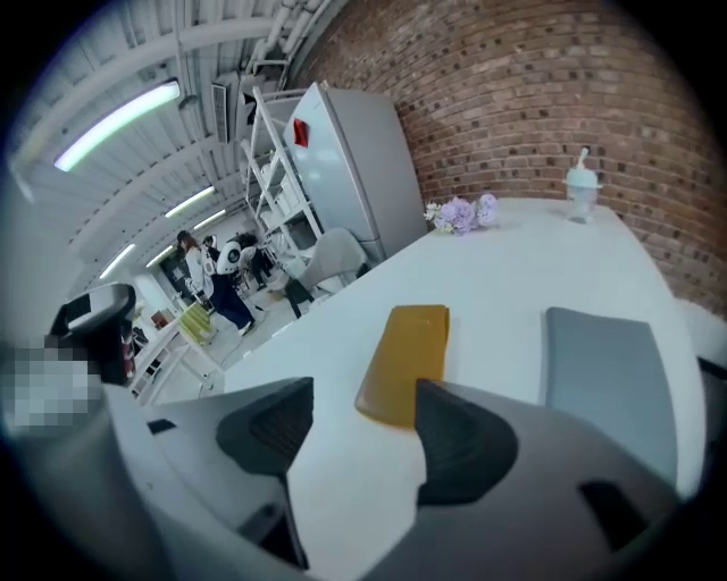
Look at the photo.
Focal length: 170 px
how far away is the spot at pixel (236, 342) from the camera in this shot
82.6 inches
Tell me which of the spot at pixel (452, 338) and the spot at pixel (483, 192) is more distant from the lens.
the spot at pixel (483, 192)
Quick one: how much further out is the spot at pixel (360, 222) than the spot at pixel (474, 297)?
26.1 inches
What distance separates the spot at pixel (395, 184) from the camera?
36.5 inches
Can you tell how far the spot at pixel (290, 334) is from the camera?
12.9 inches
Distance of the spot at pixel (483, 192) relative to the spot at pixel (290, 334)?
48.2 inches
